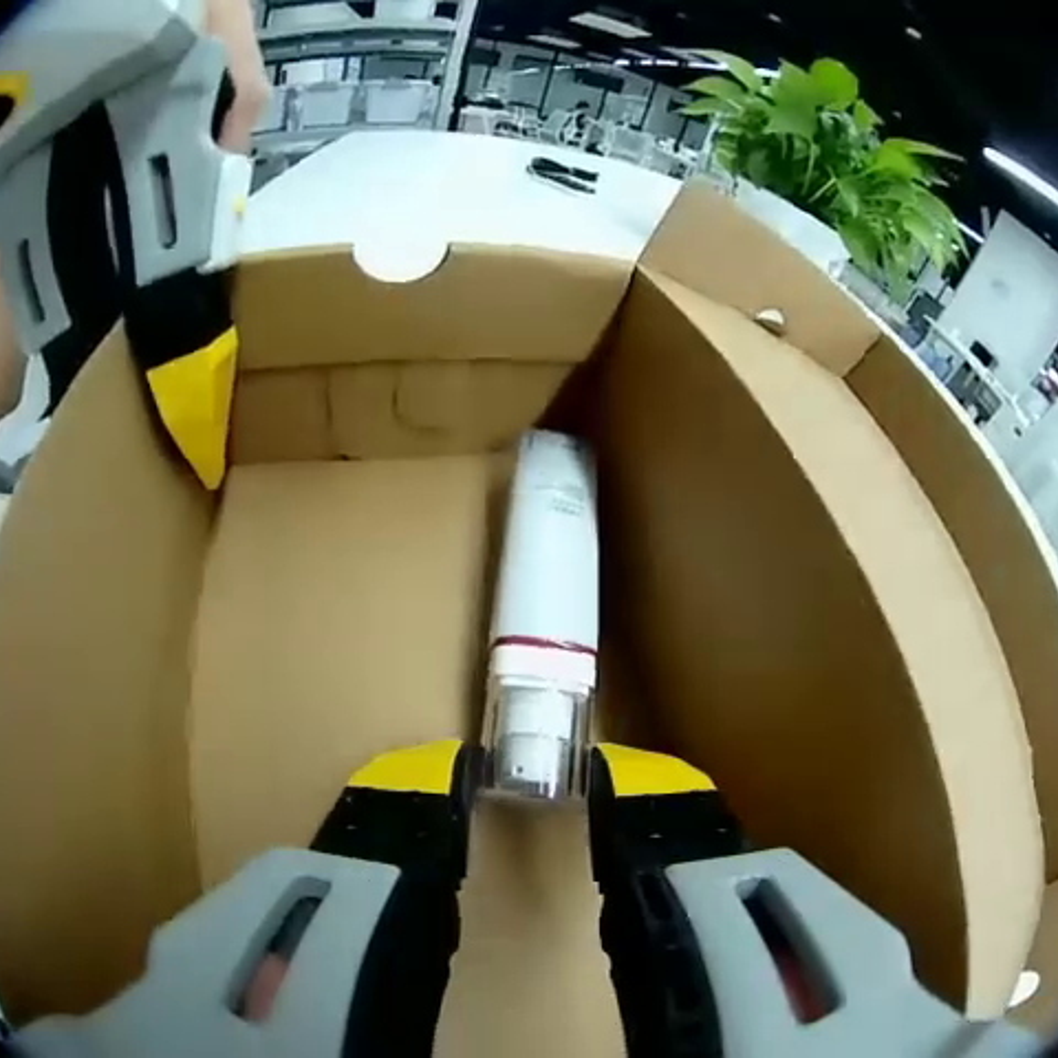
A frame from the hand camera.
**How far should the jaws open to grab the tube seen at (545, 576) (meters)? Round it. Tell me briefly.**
The tube seen at (545, 576) measures 0.03 meters across.

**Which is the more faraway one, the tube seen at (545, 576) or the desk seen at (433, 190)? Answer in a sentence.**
When the tube seen at (545, 576) and the desk seen at (433, 190) are compared by camera distance, the farther is the desk.

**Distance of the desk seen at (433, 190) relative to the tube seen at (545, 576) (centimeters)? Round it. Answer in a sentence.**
Measured point to point, the tube seen at (545, 576) and the desk seen at (433, 190) are 56 centimeters apart.

